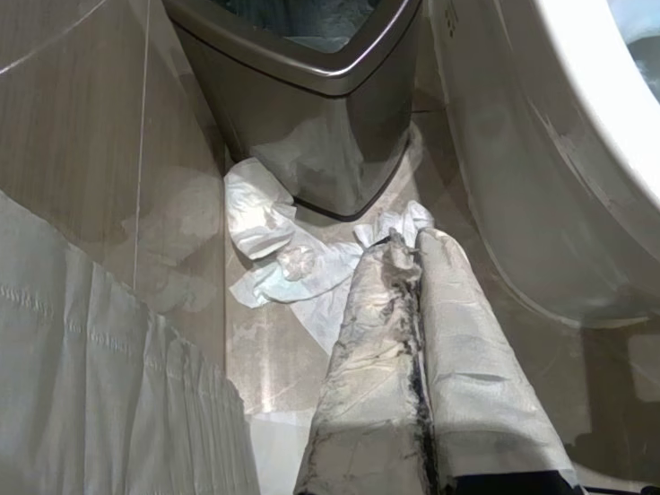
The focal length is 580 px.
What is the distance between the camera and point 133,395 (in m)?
0.21

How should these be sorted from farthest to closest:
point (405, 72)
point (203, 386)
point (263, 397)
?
point (263, 397) → point (405, 72) → point (203, 386)

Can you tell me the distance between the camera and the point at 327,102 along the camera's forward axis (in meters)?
0.52

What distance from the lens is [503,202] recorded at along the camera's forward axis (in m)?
0.69

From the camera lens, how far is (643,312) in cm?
62.2

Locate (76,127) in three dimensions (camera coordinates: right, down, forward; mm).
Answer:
(-164, -77, 395)

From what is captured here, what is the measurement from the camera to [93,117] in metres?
0.42

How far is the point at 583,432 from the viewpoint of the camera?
0.65 m

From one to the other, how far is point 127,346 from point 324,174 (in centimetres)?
47.0

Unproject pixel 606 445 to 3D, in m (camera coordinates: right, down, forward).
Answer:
(0.317, 0.226, 0.646)

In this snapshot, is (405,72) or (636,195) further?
(405,72)

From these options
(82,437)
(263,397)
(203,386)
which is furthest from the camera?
(263,397)

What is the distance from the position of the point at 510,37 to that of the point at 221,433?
1.108 feet

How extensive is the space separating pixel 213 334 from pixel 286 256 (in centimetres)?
13.4

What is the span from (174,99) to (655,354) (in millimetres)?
618

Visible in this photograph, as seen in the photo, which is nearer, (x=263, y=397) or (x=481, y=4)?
(x=481, y=4)

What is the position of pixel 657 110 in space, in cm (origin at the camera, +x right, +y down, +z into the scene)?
(18.7, -7.8, 33.1)

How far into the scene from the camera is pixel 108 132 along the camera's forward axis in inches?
17.64

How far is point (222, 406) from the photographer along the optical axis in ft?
1.20

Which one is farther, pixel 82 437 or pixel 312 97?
pixel 312 97

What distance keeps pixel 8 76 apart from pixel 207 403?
204 mm

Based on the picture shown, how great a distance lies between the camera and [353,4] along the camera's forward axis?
0.64 m

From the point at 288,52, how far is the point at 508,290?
398 millimetres
